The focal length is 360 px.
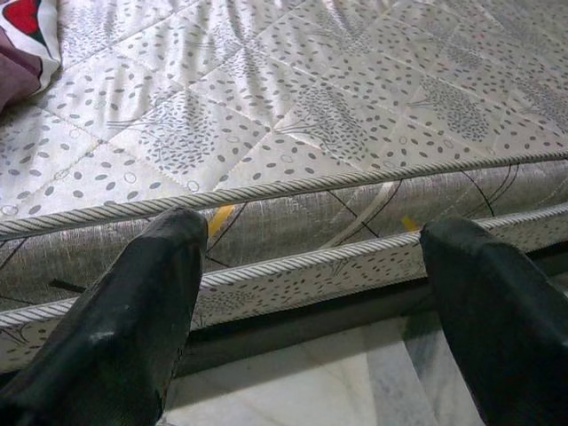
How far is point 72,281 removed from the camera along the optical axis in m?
0.26

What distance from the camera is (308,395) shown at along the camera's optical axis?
0.60 metres

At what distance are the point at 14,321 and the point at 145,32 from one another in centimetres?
31.0

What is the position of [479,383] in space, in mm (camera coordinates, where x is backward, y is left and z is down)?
(-75, -40, 36)

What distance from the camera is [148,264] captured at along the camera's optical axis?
66mm

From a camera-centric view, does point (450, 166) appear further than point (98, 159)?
Yes

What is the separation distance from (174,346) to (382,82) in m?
0.40

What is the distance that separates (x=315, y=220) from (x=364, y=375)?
449 mm

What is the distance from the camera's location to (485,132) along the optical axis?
396 millimetres

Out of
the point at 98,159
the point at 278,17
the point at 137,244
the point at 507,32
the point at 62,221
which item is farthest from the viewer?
the point at 507,32

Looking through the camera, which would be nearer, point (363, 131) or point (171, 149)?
point (171, 149)

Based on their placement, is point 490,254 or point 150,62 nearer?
point 490,254

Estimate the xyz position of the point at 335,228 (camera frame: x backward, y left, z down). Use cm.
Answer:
(-32.6, -4.6, 1.8)

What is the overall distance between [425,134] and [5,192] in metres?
0.37

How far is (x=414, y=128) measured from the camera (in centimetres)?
37.8

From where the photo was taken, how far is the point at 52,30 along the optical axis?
13.97 inches

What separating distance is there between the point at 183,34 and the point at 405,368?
647 mm

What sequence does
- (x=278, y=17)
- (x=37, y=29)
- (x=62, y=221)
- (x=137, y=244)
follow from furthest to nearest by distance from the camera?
(x=278, y=17) > (x=37, y=29) > (x=62, y=221) > (x=137, y=244)

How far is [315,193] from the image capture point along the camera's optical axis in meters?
0.31

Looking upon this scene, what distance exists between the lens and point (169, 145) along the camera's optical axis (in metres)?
0.30

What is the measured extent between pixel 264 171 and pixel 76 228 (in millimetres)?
147

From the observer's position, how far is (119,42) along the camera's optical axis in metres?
0.38

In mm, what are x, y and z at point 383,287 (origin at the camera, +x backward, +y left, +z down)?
(-515, -141, 112)
